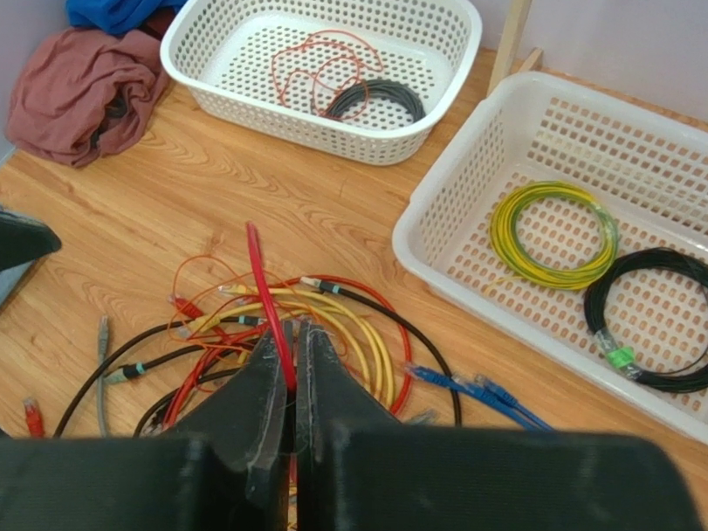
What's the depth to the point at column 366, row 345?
22.4 inches
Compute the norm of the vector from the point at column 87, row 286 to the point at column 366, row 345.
12.6 inches
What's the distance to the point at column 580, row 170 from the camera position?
24.7 inches
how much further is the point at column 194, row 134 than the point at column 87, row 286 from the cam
3.8 inches
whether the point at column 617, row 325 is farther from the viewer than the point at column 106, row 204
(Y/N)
N
